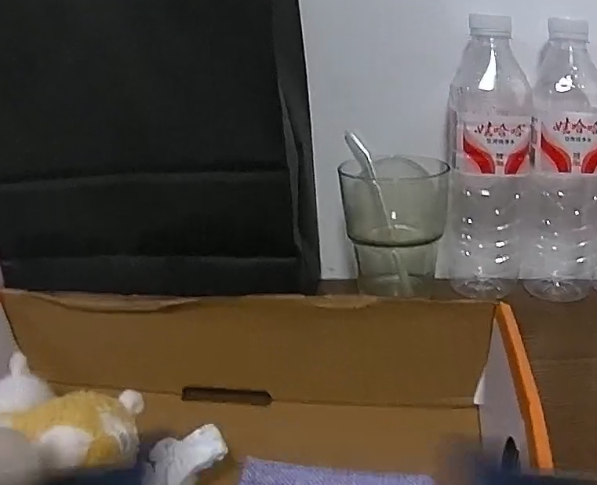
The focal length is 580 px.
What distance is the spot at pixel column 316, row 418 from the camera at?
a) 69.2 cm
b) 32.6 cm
b)
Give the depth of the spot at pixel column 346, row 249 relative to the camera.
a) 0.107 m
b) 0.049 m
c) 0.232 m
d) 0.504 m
d)
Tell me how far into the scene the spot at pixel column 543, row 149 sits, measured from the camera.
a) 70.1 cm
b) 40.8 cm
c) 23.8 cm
b)
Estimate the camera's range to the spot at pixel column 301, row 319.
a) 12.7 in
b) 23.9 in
a)
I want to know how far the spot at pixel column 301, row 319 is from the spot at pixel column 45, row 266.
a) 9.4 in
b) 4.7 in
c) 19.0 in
a)
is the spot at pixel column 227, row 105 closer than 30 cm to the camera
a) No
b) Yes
a)
